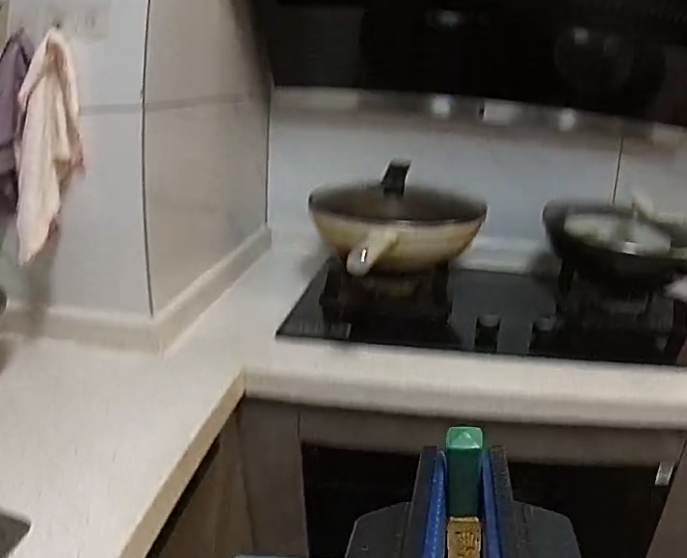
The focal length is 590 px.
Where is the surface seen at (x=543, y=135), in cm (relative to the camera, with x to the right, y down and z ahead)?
(42.6, -31.8, 121.1)

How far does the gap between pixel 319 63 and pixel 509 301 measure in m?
0.61

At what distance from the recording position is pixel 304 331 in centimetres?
94.0

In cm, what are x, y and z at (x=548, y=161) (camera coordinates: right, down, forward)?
(44.1, -26.2, 122.6)

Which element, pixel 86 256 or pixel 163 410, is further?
pixel 86 256

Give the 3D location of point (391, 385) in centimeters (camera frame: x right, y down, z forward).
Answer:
(6.4, 14.5, 79.8)

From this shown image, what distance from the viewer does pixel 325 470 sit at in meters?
0.89

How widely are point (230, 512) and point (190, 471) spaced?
22.4 cm

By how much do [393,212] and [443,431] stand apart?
36.8cm

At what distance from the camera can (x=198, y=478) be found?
2.272ft

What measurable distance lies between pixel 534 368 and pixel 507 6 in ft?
2.10

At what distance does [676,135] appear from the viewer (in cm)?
110.0

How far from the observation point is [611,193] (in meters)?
1.22

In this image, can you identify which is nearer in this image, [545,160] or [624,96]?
[624,96]

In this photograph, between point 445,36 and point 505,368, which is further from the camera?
point 445,36

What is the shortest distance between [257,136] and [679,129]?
0.90 metres

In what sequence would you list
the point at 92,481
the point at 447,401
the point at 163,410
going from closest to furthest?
the point at 92,481
the point at 163,410
the point at 447,401

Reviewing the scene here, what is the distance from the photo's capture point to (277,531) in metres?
0.95

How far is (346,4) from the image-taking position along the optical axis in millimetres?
1032

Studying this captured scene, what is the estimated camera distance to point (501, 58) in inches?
42.07

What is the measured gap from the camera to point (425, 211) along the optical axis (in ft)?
3.26

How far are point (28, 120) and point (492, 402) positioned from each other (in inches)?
29.92

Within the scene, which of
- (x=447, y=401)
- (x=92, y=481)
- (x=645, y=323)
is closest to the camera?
(x=92, y=481)
